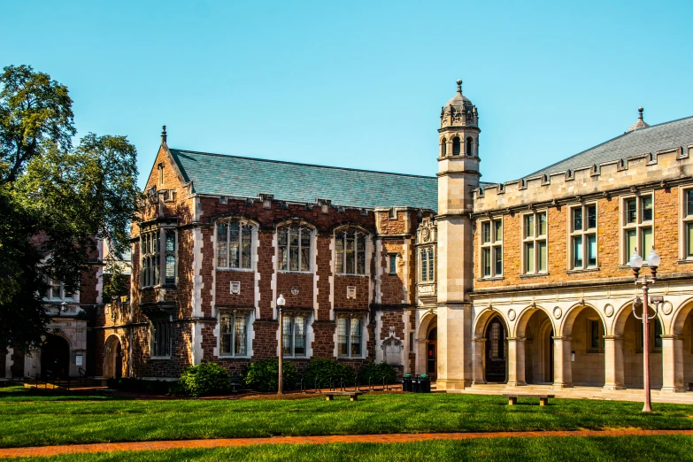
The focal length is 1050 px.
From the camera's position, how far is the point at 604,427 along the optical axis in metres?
22.0

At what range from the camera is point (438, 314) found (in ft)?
132

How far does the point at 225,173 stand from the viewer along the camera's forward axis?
45531 mm

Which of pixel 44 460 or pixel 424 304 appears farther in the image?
pixel 424 304

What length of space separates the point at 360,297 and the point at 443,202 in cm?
720

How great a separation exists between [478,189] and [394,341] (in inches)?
345

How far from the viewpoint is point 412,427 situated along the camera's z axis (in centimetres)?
2158

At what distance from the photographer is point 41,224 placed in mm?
38094

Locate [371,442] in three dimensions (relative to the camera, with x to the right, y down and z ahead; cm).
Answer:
(46, 390, 1942)

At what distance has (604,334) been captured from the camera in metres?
35.2

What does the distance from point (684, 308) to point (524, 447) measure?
50.6 feet

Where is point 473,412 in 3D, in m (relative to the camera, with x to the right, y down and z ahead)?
(3.03, 4.33, 25.06)

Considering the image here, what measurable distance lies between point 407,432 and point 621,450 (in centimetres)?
462

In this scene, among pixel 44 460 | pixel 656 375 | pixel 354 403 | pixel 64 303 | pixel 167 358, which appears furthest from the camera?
pixel 64 303

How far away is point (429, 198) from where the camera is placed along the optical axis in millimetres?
49750

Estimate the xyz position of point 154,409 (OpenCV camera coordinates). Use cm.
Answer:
(-490, 455, 2683)

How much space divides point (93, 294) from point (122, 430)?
36367 mm

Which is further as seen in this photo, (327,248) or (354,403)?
(327,248)

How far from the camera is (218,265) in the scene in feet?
140

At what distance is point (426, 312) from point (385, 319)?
6.77 feet

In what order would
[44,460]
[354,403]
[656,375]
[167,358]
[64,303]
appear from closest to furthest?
[44,460] < [354,403] < [656,375] < [167,358] < [64,303]

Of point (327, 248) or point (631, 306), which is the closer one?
point (631, 306)

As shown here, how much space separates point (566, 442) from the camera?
19.3 m
